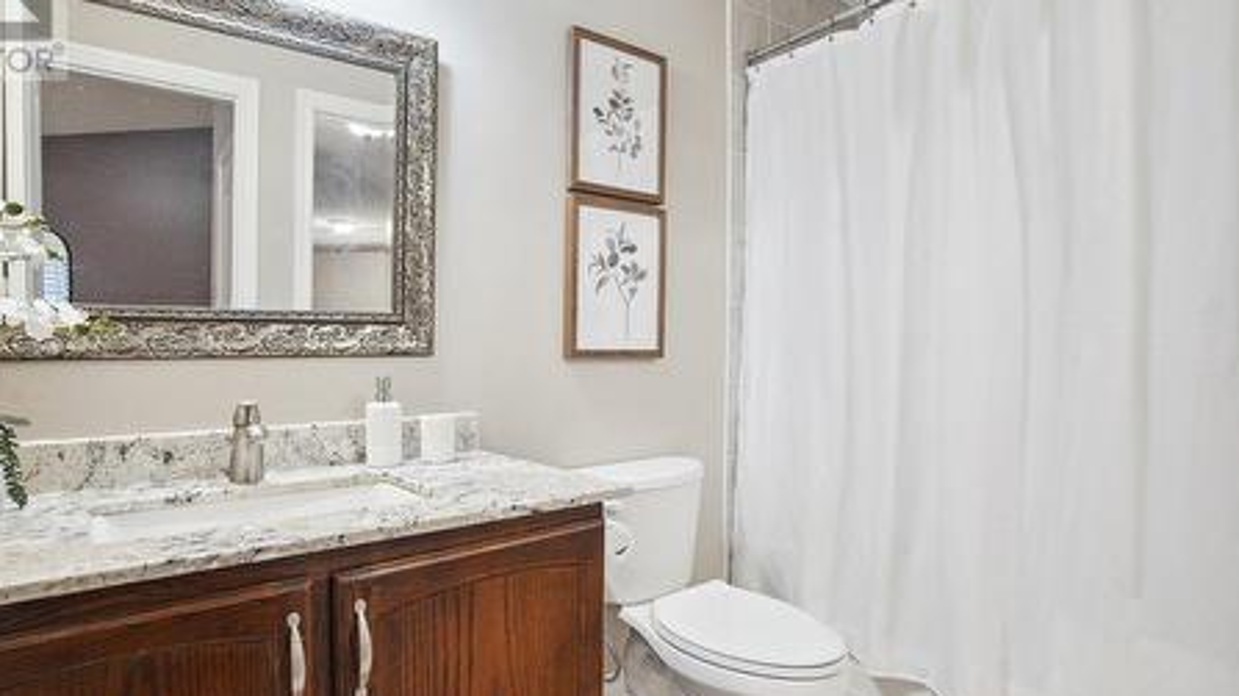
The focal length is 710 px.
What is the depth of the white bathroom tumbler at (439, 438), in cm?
154.3
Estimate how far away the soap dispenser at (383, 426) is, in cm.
146.6
